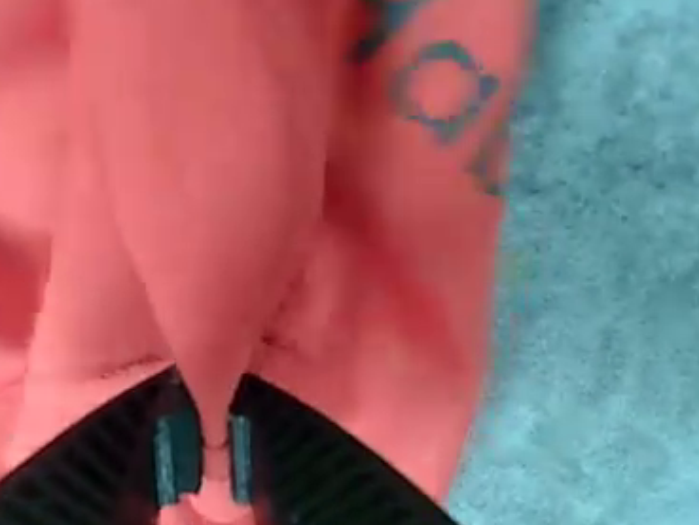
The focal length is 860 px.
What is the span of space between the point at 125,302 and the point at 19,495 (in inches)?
1.74

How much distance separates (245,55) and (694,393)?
100 mm

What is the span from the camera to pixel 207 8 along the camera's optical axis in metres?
0.117

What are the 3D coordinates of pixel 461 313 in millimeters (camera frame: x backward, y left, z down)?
(-144, -18, 8)

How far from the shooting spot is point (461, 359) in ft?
0.480

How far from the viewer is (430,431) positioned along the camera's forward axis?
149mm

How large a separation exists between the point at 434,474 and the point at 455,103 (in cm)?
6.4

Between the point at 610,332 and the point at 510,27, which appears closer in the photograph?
the point at 510,27

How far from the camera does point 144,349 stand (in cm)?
14.1

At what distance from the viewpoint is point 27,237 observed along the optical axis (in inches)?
5.42

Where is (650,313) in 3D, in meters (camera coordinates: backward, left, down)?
(-0.156, -0.051, 0.009)

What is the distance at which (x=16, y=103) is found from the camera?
5.08 inches

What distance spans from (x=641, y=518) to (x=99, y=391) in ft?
0.340

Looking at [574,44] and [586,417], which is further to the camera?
[586,417]

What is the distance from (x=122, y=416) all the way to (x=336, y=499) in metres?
0.034

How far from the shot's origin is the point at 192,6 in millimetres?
117

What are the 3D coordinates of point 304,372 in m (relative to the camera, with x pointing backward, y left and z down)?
(-0.143, 0.007, 0.018)

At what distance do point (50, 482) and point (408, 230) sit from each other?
0.218 feet

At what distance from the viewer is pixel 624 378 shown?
6.32 inches

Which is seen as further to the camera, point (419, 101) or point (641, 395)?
point (641, 395)

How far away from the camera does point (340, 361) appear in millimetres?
143
